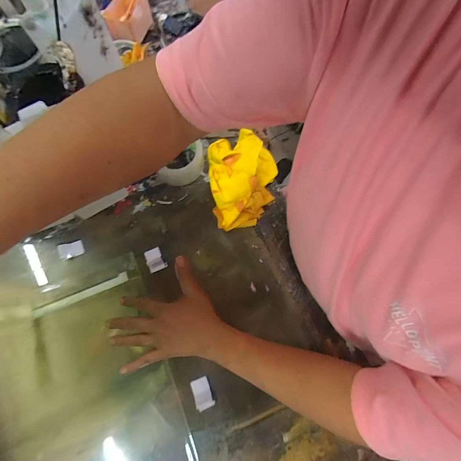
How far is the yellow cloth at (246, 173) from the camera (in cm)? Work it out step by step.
Endpoints: (242, 128), (242, 227)
Physical size ≈ 18.6 cm
Size in pixels = 227 - 128 = 99 px
Focal length ≈ 270 px
Distance from the camera = focal length * physical size / size in pixels = 270 * 18.6 / 99 = 50.7 cm
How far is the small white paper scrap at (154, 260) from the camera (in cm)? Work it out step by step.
Endpoints: (150, 249), (159, 271)
Physical size ≈ 4.2 cm
Size in pixels = sqrt((159 - 150)^2 + (271 - 249)^2) = 24 px
Distance from the camera = focal length * physical size / size in pixels = 270 * 4.2 / 24 = 47.2 cm
